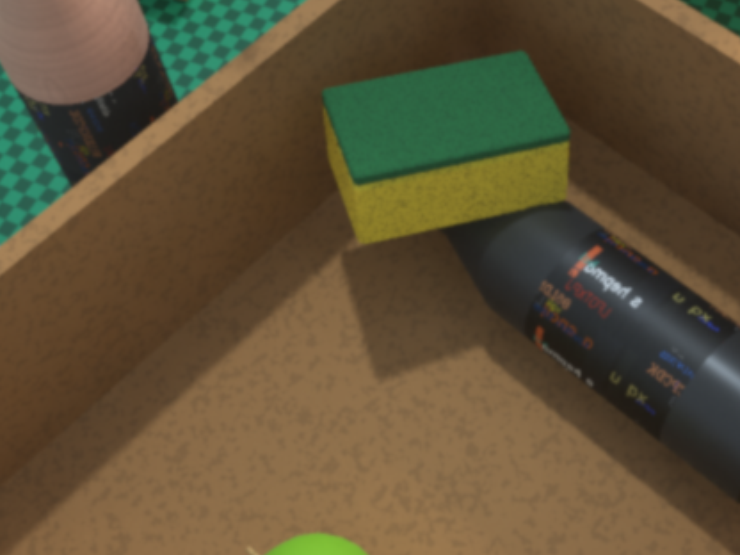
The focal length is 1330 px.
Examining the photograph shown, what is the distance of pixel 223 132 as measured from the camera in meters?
0.57

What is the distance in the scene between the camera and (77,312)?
1.870 ft

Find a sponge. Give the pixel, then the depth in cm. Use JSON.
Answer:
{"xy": [445, 144], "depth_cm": 55.0}

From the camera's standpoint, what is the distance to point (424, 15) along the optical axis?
62.6 centimetres

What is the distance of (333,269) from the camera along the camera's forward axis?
0.64 m

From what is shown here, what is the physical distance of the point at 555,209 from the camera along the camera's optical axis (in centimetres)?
57.5

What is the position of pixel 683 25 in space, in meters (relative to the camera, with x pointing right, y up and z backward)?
(0.130, 0.104, -0.540)

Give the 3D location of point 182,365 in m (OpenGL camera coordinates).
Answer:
(-0.086, -0.041, -0.625)

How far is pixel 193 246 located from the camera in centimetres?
60.2

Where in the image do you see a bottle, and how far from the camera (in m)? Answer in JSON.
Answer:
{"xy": [70, 38], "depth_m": 0.546}

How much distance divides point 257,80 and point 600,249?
0.16 m

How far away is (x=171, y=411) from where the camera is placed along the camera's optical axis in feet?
2.01

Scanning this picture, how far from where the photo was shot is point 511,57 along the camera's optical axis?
589 mm

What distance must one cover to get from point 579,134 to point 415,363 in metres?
0.15
